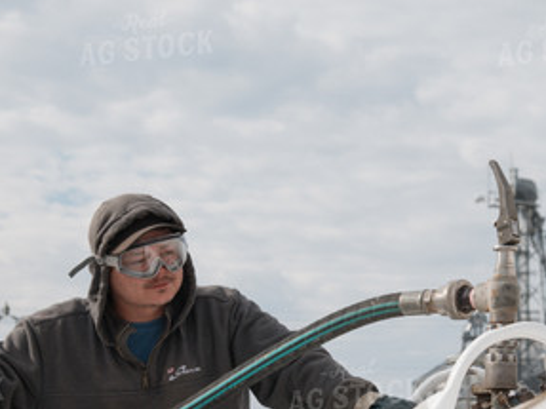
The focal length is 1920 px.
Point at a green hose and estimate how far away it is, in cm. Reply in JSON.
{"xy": [217, 392], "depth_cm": 417.6}
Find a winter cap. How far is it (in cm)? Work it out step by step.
Position in the image: (126, 225)
Edge pixels: (69, 274), (166, 204)
Size in pixels = √((166 − 69)² + (274 − 204)²) = 120 px
Actual size ≈ 27.7 cm
Depth = focal length × actual size ÷ size in pixels = 1920 × 27.7 ÷ 120 = 443.2 cm
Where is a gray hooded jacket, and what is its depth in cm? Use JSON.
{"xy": [128, 392], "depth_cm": 448.6}
